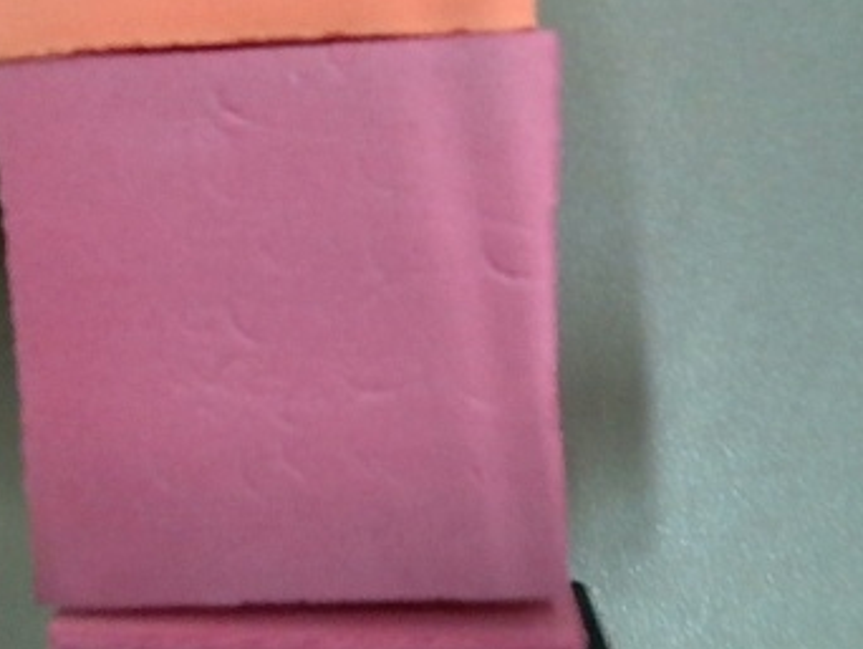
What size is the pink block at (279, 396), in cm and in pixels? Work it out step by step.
Actual span ≈ 5.7 cm
Edges: (273, 49), (284, 602)
Span in pixels = sqrt((284 - 273)^2 + (602 - 49)^2) = 553 px
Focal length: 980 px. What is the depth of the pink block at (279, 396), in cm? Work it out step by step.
Distance = focal length * actual span / span in pixels = 980 * 5.7 / 553 = 10.1 cm
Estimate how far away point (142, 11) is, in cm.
9.6
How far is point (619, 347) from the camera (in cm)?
16.0
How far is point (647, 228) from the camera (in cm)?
15.7
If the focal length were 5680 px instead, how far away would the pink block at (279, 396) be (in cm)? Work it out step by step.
Distance = focal length * actual span / span in pixels = 5680 * 5.7 / 553 = 58.5 cm
